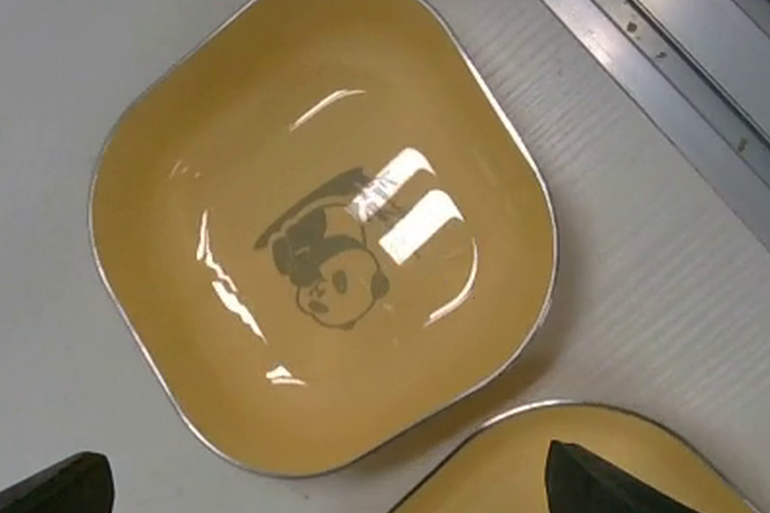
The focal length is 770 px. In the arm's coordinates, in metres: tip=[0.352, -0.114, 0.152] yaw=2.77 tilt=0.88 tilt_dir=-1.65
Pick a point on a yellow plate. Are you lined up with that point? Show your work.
Yellow plate: at (323, 224)
Where the gripper would land, going straight down: (442, 412)
Offset right in the picture ≈ -0.049 m
Offset up in the picture ≈ 0.065 m
Picture right, in the arm's axes = (cos(yaw), sin(yaw)) = (cos(2.77), sin(2.77)) = (-0.932, 0.363)
Picture up, in the arm's axes = (-sin(yaw), cos(yaw)) = (-0.363, -0.932)
Move = offset right · picture right + offset up · picture up = -0.049 · (-0.932, 0.363) + 0.065 · (-0.363, -0.932) = (0.022, -0.078) m
Target = tip + move = (0.352, -0.114) + (0.022, -0.078) = (0.374, -0.192) m
Length of the move = √(0.022² + (-0.078)²) = 0.081 m
Lined up (within 0.02 m)? 0.081 ≥ 0.02, so no
